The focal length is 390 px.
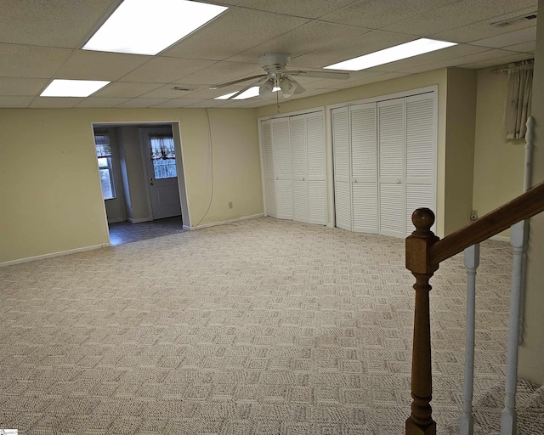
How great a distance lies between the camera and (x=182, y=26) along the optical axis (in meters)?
2.57

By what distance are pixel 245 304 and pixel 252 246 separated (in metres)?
2.14

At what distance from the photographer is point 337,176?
6.62m

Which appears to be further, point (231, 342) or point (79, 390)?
point (231, 342)

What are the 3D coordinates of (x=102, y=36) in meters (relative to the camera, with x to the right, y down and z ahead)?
(-1.15, -1.23, 2.63)

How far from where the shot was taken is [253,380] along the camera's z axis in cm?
257

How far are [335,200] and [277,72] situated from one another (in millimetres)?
3598

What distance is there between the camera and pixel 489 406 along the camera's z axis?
205cm

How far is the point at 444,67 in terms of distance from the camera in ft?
15.7

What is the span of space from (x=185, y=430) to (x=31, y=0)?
239 centimetres

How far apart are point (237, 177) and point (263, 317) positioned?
469 cm

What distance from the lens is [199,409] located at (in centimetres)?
231

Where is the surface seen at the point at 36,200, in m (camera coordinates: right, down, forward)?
(-3.54, -0.26, 5.83)

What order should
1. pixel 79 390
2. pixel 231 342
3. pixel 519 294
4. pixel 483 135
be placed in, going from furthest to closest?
pixel 483 135 → pixel 231 342 → pixel 79 390 → pixel 519 294

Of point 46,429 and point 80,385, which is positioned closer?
point 46,429

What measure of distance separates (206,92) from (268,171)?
2886 mm

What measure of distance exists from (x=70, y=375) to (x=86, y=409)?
49 cm

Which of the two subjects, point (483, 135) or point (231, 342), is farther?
point (483, 135)

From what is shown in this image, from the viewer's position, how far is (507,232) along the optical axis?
17.0 feet

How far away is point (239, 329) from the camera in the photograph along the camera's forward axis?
3297 mm

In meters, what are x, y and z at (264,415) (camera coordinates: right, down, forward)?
(-0.04, 1.13, 2.23)

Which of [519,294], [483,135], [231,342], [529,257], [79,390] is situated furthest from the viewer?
[483,135]

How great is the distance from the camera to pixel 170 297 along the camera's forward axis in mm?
4098
